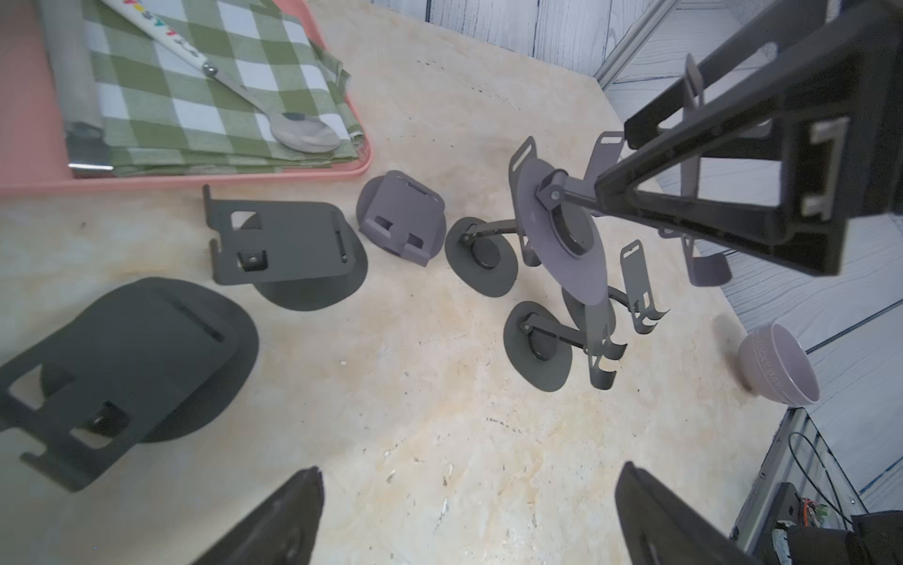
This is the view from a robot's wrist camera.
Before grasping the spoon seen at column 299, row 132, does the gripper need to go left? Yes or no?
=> Yes.
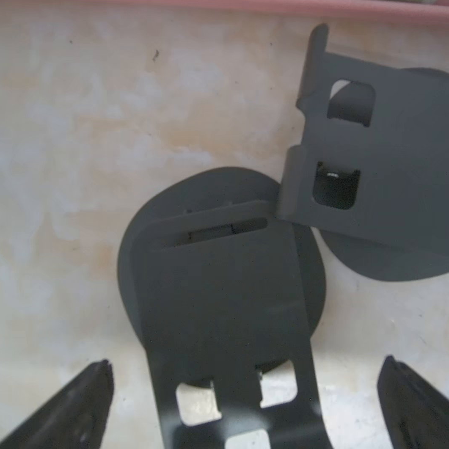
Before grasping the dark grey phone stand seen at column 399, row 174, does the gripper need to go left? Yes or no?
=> No.
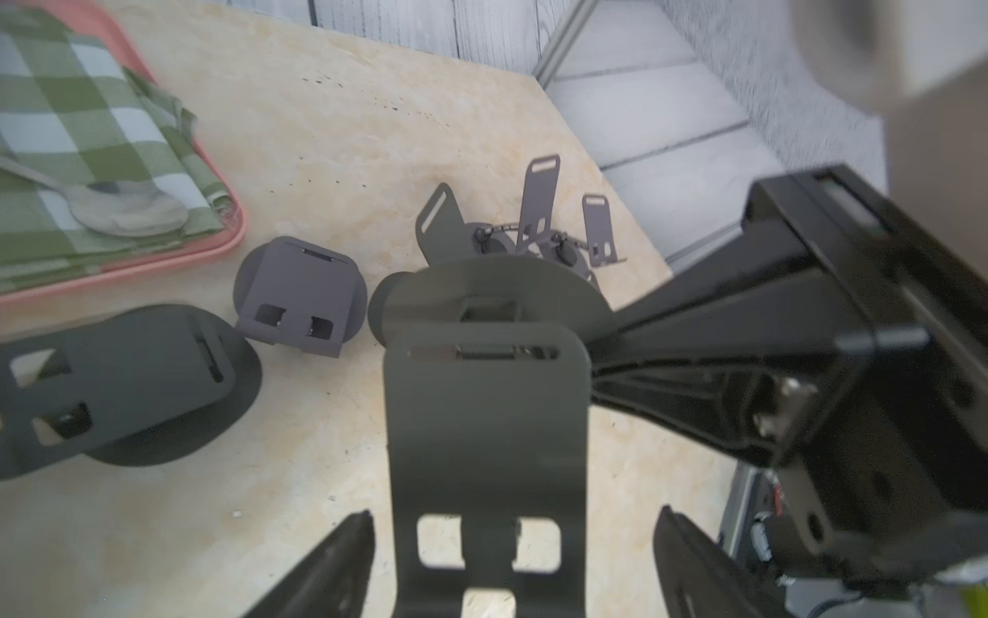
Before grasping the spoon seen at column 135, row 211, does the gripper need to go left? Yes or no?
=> Yes.
